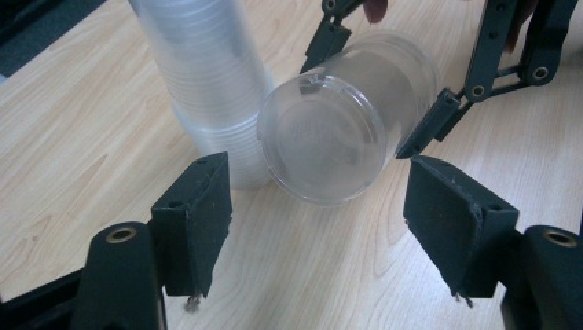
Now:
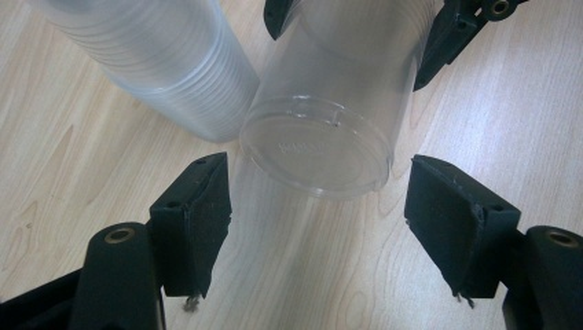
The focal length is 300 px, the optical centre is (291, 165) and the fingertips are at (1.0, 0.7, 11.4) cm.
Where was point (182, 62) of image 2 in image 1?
[232, 114]
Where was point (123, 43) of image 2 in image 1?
[197, 85]
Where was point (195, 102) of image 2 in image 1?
[230, 148]
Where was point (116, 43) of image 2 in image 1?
[192, 83]
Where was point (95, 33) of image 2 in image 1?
[180, 71]
